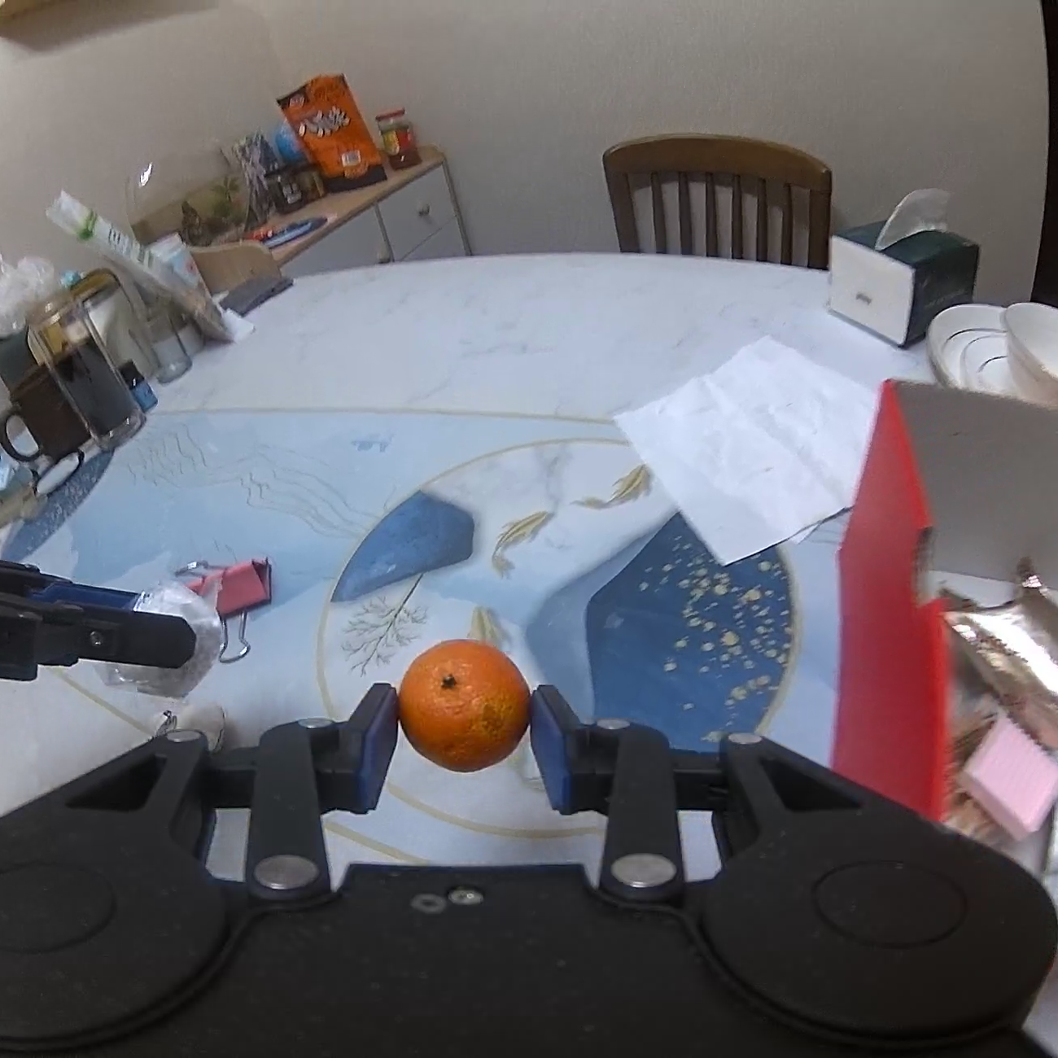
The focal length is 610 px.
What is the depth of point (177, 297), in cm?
61.8
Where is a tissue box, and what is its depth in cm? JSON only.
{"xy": [887, 290], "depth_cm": 35.6}
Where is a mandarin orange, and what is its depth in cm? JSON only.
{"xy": [465, 705], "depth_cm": 12.9}
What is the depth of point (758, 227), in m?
0.95
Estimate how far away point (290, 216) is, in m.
1.00
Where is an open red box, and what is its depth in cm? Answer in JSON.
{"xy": [887, 618], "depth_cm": 17.1}
